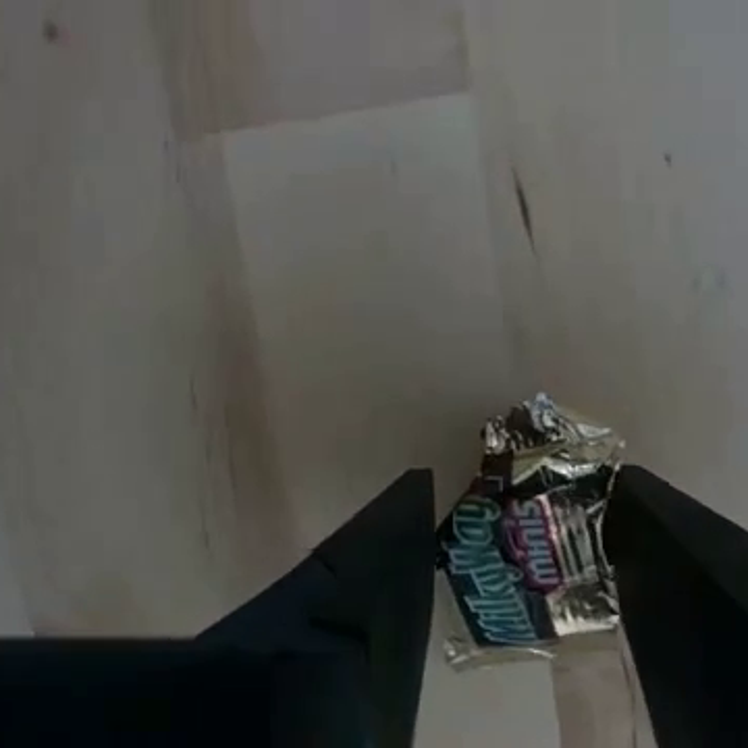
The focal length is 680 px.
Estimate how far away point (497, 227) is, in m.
0.11
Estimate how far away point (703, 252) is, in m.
0.11
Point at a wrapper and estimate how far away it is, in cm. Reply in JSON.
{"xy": [522, 559], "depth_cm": 9.9}
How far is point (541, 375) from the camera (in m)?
0.11
